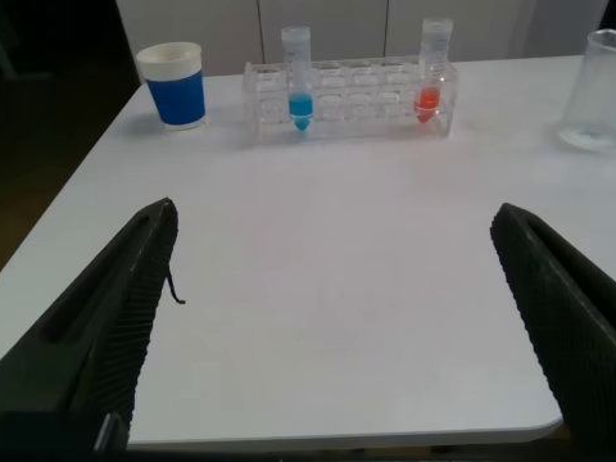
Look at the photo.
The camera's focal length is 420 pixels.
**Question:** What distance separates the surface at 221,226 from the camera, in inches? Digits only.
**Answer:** 15.1

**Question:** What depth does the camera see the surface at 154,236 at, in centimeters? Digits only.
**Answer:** 9.9

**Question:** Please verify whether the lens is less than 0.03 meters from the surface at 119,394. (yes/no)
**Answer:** No.

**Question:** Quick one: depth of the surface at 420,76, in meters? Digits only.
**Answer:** 0.468

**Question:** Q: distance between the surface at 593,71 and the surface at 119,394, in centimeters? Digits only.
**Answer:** 51.2

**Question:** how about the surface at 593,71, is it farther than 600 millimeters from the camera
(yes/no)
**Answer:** No.

